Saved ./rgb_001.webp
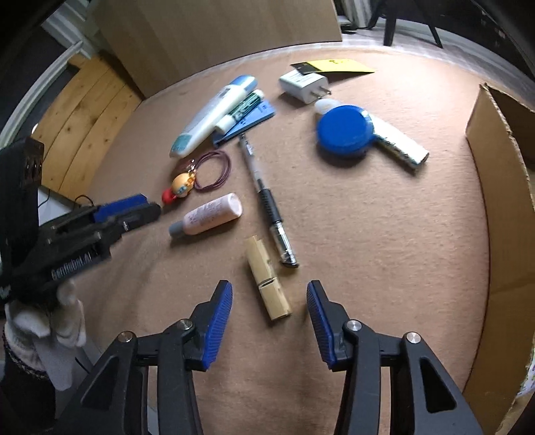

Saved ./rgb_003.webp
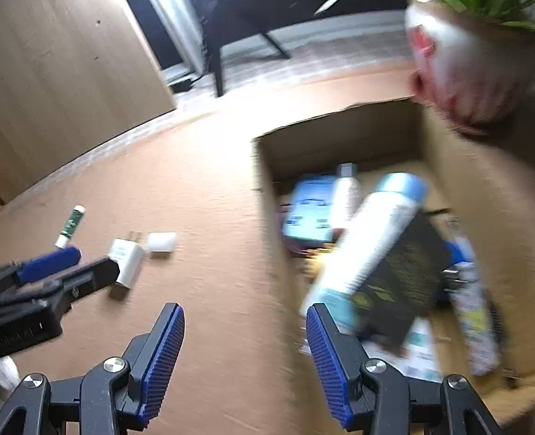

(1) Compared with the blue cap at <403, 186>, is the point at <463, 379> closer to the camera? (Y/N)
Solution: Y
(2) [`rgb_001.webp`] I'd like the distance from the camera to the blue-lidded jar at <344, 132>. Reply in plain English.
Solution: The camera depth at the blue-lidded jar at <344, 132> is 14.2cm.
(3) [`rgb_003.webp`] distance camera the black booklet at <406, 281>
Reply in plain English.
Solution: The distance from the camera to the black booklet at <406, 281> comes out to 17.3cm.
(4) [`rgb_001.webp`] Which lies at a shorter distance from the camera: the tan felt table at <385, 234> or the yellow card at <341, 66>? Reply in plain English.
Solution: Measured from the camera, the closer of the tan felt table at <385, 234> and the yellow card at <341, 66> is the tan felt table.
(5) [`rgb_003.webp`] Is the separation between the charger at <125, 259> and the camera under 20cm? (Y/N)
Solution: N
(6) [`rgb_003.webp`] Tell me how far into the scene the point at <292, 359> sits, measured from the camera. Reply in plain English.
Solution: The estimated depth of the point at <292, 359> from the camera is 15.3cm.
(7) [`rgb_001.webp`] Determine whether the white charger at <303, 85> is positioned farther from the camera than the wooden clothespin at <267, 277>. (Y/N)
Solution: Y
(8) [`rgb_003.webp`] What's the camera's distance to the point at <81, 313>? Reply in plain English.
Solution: From the lens, the point at <81, 313> is about 27.8cm away.
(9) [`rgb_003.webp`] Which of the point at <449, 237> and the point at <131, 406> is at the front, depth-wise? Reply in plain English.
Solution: Between the point at <449, 237> and the point at <131, 406>, the one that comes first in depth is the point at <131, 406>.
